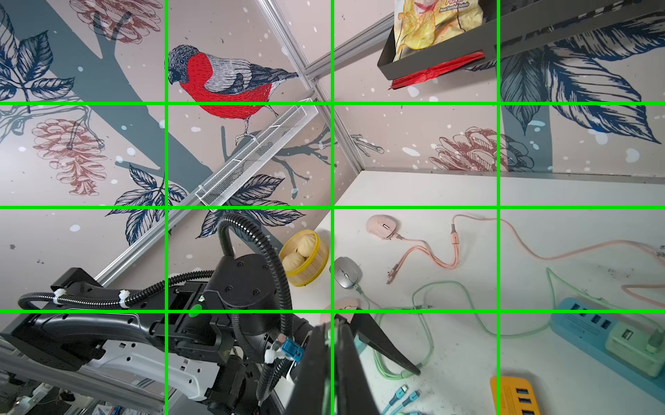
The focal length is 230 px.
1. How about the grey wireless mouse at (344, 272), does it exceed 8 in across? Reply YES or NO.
NO.
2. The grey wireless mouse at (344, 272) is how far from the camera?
Approximately 25.1 in.
